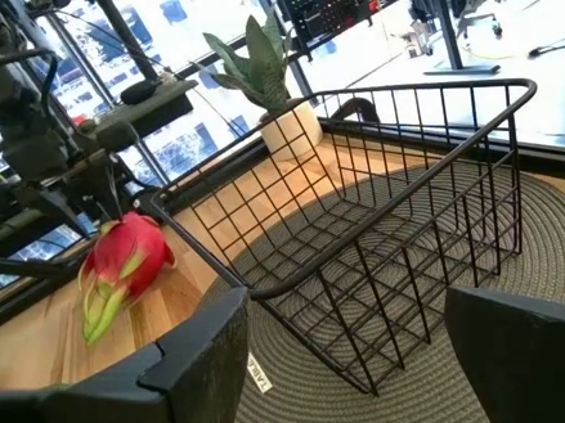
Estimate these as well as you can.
Operator: If the jaws kept going straight ahead, would they pass within 40 millimeters of the basket near <324, 203>? Reply YES or NO.
Robot: NO
Operator: Please estimate how far the white tag near <256, 373> lies ahead of the gripper tips along its pointing axis. Give it in millimeters.
Robot: 181
Operator: What forward distance along the gripper's axis separates the fingertips from the basket near <324, 203>, in millimeters?
Robot: 419
Operator: What's the planar correction from the current tool axis to the white tag near <256, 373>, in millimeters? Use signs: + is left and down.
Robot: [56, 171]
